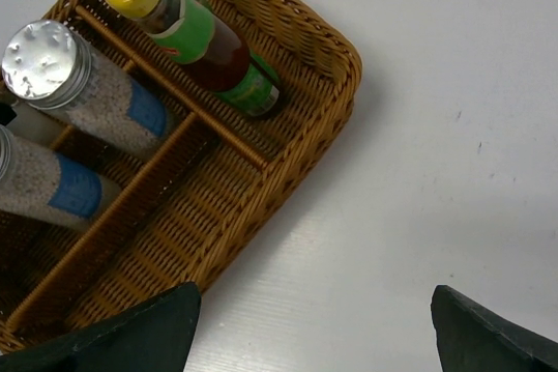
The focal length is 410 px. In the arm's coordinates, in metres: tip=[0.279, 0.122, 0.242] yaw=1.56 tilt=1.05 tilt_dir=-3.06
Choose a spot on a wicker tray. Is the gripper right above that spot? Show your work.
Wicker tray: at (192, 203)
Going straight down, the gripper lands at: (364, 303)
Offset right in the image ≈ -0.169 m
Offset up in the image ≈ 0.098 m
Image right, in the arm's axes = (cos(yaw), sin(yaw)) = (cos(1.56), sin(1.56)) = (0.011, 1.000)
Image up, in the arm's axes = (-sin(yaw), cos(yaw)) = (-1.000, 0.011)
Move = offset right · image right + offset up · image up = -0.169 · (0.011, 1.000) + 0.098 · (-1.000, 0.011) = (-0.100, -0.168) m
Target = tip + move = (0.279, 0.122) + (-0.100, -0.168) = (0.179, -0.046) m
Length of the move = √((-0.100)² + (-0.168)²) = 0.196 m
Lined up (within 0.02 m)? 0.196 ≥ 0.02, so no
